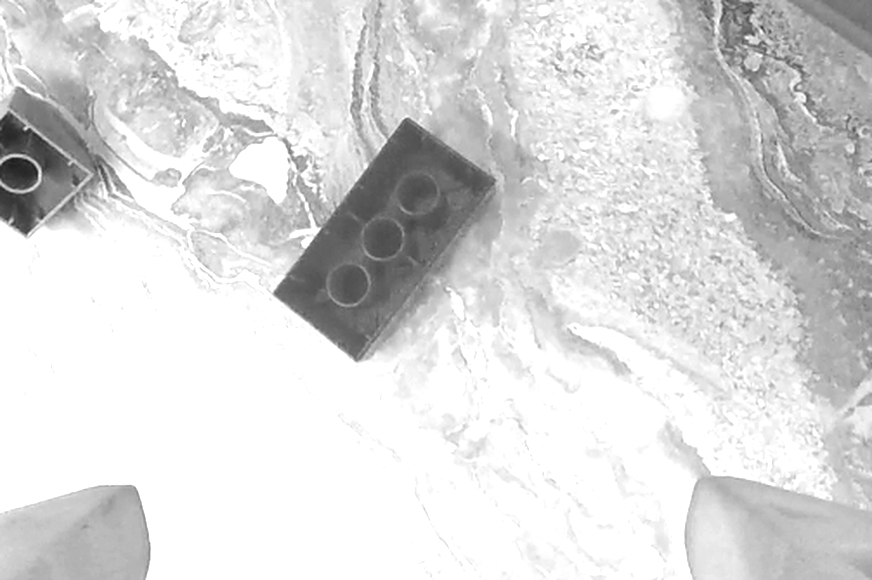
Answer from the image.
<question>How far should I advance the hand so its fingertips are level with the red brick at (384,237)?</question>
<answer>10.7 cm</answer>
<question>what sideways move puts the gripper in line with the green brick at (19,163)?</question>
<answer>left 12.7 cm</answer>
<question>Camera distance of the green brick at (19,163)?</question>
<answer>21.6 cm</answer>
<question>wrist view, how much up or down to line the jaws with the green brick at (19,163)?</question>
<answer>up 0.7 cm</answer>
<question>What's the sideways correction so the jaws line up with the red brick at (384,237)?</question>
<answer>left 0.8 cm</answer>
